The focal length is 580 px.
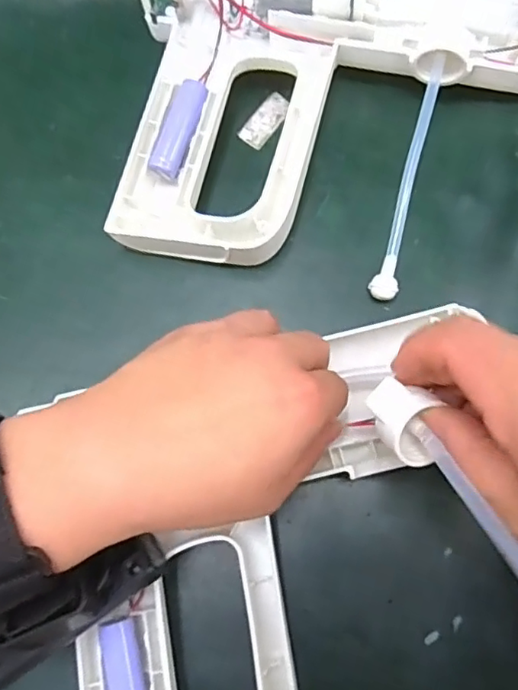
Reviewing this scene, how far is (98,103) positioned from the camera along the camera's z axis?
1.109 feet

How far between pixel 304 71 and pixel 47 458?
226 millimetres

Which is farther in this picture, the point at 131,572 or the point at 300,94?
the point at 300,94

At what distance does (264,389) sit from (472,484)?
0.077 metres

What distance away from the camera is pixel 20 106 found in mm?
335

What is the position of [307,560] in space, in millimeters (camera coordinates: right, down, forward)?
(23, 102, 272)

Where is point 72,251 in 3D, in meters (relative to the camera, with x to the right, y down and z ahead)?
(-0.099, -0.050, 0.314)

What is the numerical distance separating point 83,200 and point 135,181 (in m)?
0.040

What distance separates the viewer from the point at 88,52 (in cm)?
34.8

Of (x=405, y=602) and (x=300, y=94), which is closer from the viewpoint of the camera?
(x=405, y=602)

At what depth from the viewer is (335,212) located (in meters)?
0.308

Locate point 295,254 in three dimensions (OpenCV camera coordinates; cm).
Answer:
(2.0, -4.8, 30.3)

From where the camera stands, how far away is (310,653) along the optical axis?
26.1 centimetres

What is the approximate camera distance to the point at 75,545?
7.01 inches

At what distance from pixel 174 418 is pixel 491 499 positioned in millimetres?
108

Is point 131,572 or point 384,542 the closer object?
point 131,572

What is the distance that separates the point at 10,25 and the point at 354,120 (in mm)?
206

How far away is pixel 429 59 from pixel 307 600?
0.274 meters

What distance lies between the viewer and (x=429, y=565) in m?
0.266

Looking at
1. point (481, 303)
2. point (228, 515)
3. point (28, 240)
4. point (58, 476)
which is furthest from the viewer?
point (28, 240)

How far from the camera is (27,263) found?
315 millimetres

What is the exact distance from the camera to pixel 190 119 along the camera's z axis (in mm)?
297

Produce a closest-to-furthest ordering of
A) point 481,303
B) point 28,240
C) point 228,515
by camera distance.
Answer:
point 228,515 < point 481,303 < point 28,240
